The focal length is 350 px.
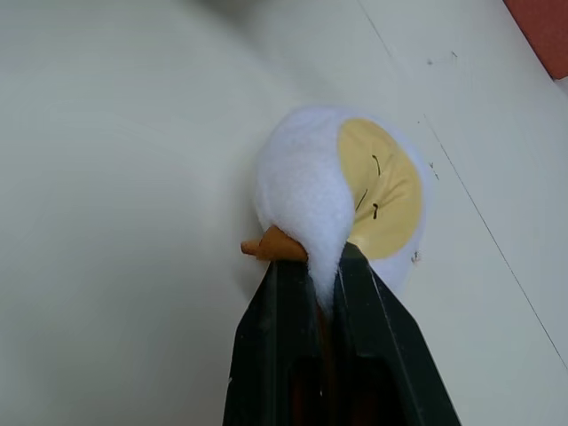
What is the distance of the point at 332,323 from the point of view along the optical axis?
6.9 centimetres

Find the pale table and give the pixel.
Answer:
(114, 178)

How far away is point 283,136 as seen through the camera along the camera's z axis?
10.9cm

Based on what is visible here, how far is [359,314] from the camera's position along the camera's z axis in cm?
6.4

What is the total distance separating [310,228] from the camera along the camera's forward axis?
0.076 m

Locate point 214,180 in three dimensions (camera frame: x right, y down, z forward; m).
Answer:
(-0.024, -0.012, 0.129)

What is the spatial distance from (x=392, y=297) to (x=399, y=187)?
5.9 cm

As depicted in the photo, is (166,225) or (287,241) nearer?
(287,241)

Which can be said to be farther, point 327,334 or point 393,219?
point 393,219

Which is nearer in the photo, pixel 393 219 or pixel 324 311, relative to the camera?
pixel 324 311

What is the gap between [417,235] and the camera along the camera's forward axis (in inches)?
4.71

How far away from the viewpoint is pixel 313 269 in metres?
0.073

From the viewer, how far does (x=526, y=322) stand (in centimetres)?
21.4

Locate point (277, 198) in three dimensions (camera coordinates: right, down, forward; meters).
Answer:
(-0.001, -0.003, 0.085)

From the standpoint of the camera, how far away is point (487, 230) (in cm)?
22.4

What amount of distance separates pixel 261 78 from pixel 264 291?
0.398 ft

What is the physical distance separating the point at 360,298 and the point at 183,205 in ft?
0.246

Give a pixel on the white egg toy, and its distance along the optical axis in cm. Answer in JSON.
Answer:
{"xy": [342, 191], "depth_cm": 8.4}

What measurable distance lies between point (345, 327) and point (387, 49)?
8.84 inches
